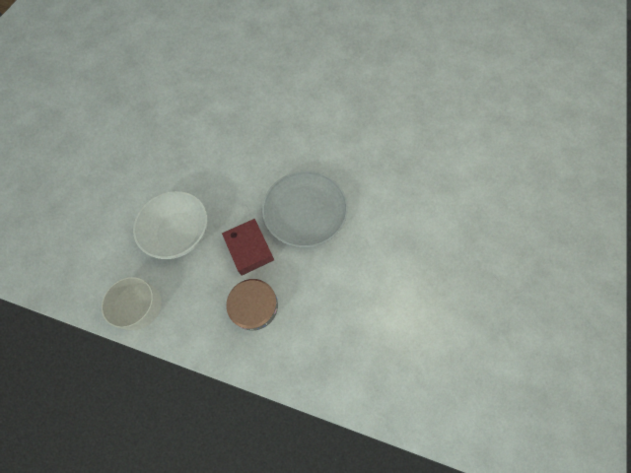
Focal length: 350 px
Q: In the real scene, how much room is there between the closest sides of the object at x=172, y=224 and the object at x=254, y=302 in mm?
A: 105 mm
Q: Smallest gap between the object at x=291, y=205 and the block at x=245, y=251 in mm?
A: 13 mm
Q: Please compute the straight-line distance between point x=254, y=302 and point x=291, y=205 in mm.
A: 208 mm
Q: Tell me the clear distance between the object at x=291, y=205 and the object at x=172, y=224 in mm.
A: 102 mm
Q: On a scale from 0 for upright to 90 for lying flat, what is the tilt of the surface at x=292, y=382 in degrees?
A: 90°
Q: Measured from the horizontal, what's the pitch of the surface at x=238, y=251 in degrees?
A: 0°
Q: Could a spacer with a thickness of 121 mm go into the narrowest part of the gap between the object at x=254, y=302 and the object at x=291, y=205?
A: nope
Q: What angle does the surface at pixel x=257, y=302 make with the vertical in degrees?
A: 90°
